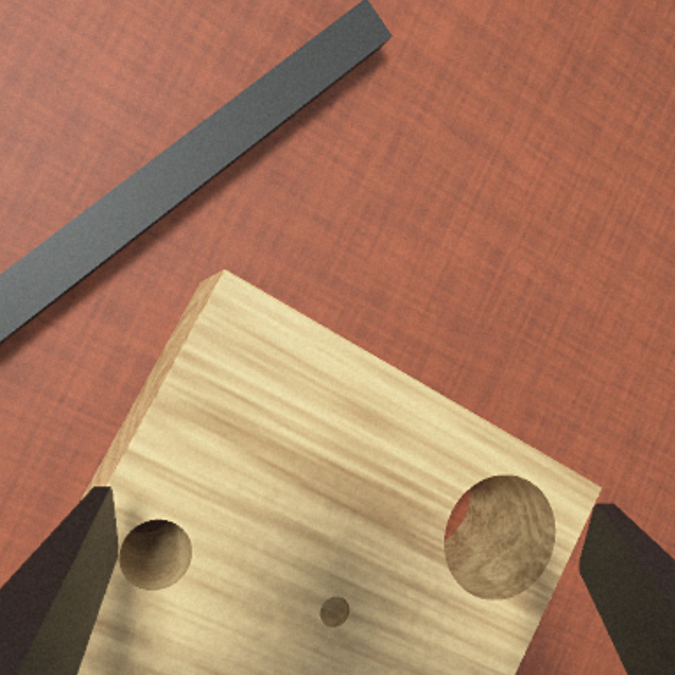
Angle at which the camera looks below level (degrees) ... 71 deg
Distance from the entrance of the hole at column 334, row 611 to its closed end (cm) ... 0.4 centimeters
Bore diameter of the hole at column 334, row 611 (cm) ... 0.7 centimeters
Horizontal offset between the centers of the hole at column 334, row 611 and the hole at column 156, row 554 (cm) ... 4.0 centimeters
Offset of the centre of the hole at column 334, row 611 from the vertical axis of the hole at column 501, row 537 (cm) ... 4.2 centimeters
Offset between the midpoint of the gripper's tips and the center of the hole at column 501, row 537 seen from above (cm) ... 4.8 centimeters
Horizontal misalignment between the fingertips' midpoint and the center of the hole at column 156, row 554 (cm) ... 3.3 centimeters
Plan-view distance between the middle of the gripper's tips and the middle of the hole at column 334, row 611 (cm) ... 2.7 centimeters
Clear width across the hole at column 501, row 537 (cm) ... 2.9 centimeters
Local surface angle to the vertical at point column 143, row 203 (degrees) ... 90 deg
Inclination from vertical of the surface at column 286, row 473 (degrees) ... 90 deg
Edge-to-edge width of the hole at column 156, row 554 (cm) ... 1.4 centimeters
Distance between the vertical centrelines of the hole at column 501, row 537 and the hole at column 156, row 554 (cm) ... 7.7 centimeters
